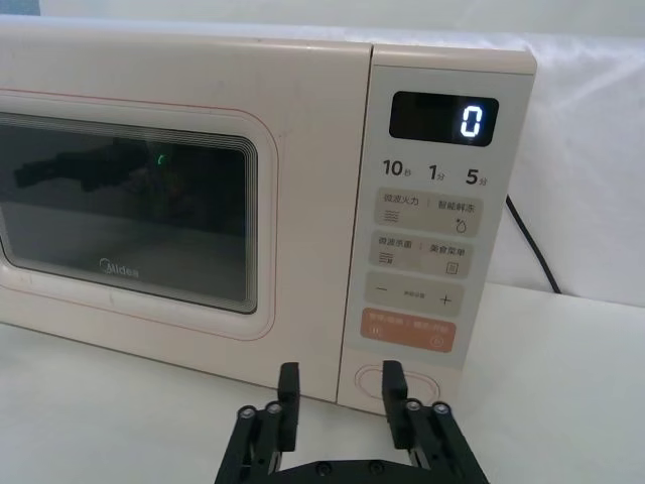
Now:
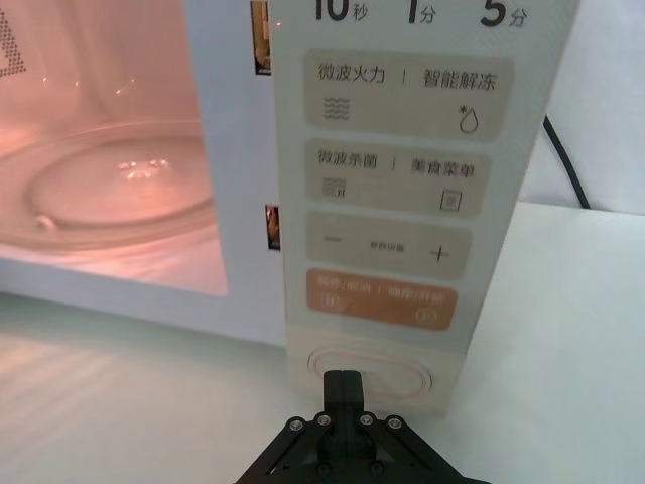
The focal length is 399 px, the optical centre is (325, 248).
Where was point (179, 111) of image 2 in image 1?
hidden
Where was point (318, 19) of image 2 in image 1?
[386, 174]
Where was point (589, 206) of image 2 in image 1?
[559, 291]
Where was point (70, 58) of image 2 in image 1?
hidden
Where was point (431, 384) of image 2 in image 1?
[439, 395]
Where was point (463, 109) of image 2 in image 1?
[458, 220]
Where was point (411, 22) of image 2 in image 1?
[432, 179]
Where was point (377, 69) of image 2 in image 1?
[414, 198]
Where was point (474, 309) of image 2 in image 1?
[466, 337]
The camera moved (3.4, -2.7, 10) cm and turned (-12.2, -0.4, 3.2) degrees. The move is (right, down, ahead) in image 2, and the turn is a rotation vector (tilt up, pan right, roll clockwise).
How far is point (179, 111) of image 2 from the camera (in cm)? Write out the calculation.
Same point in image 1: hidden, so can't triangulate
Estimated depth ≈ 44.6 cm
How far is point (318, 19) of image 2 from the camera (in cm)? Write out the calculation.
Same point in image 1: (386, 174)
Lens distortion: small
Corrected for the turn = (386, 174) rotated by (12.2, 0.4, -3.2) degrees = (386, 77)
Shift in x = 386 - 318 = 68 px
Pixels from centre = 386 - 325 = 61 px
Depth = (focal length * move right - pixels from centre * move ahead) / shift = (399 * 3.4 - 61 * 10) / 68 = (1356.6 - 610) / 68 = 746.6 / 68 = 11.0 cm
